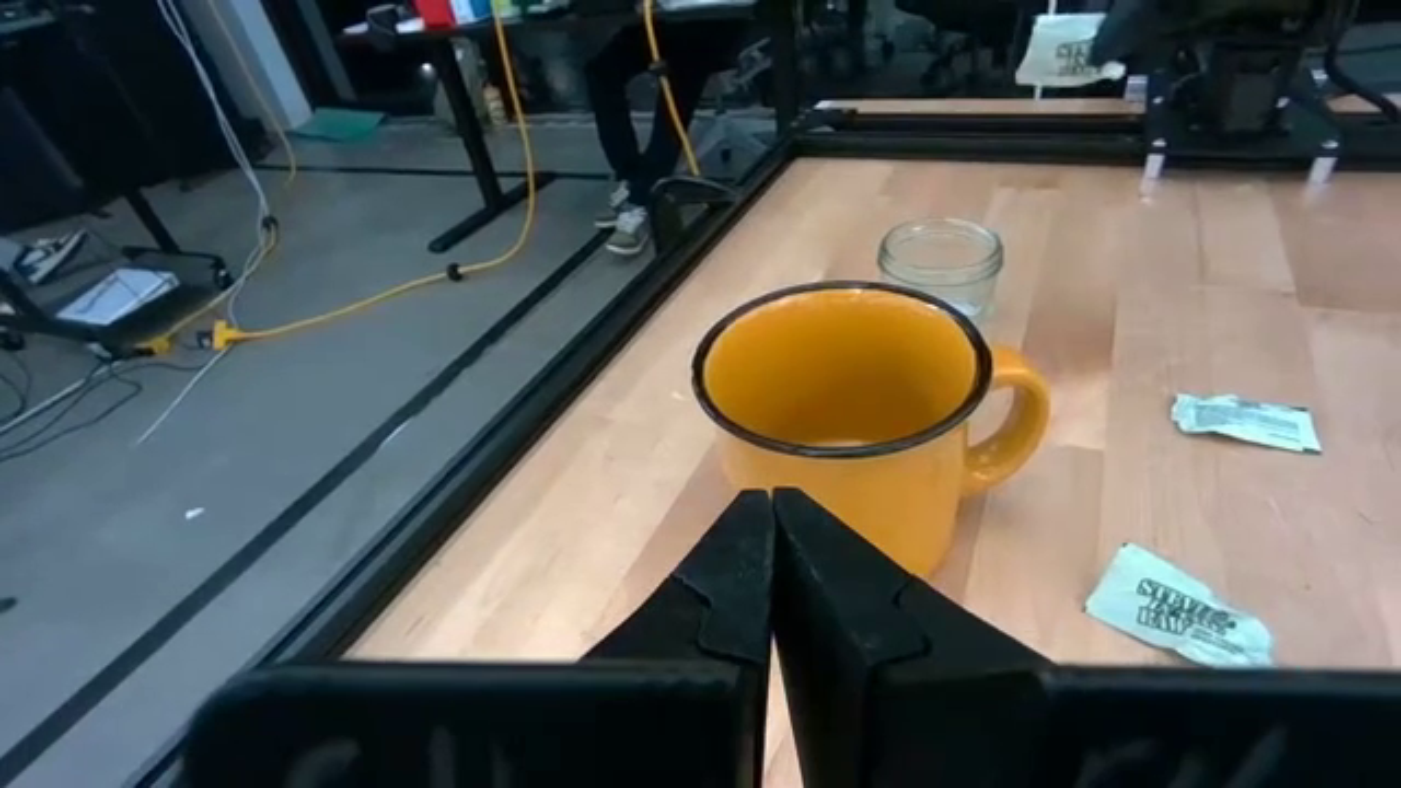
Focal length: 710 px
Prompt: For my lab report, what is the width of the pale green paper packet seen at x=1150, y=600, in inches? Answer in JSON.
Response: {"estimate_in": 1.1}

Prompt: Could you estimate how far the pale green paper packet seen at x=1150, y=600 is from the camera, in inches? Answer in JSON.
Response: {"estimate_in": 10.6}

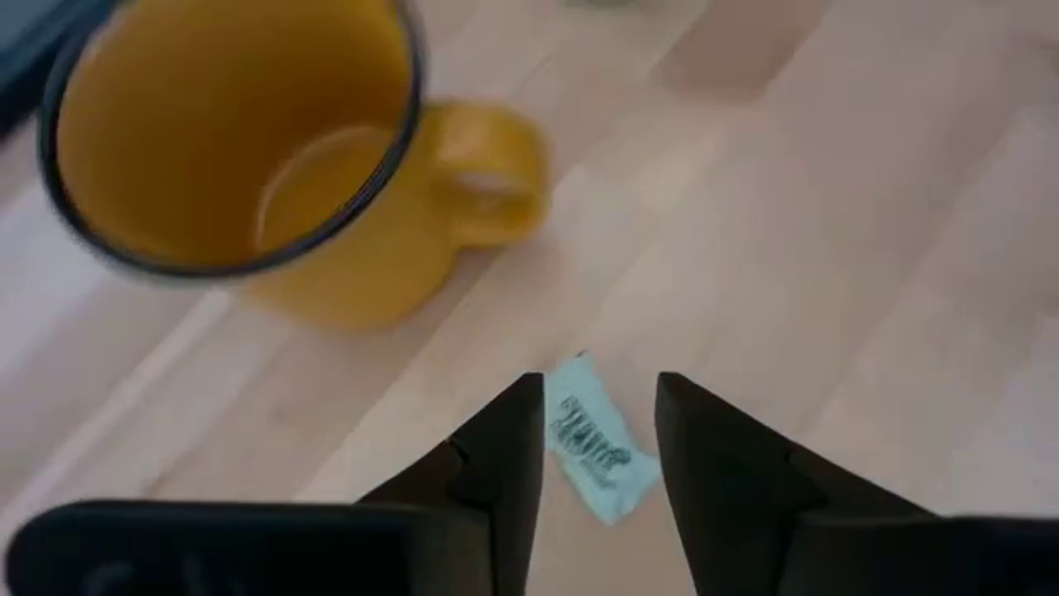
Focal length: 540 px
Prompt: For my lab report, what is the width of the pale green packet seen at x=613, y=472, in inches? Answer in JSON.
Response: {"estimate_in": 1.1}

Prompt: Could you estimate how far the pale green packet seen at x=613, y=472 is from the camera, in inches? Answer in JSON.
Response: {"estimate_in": 7.8}

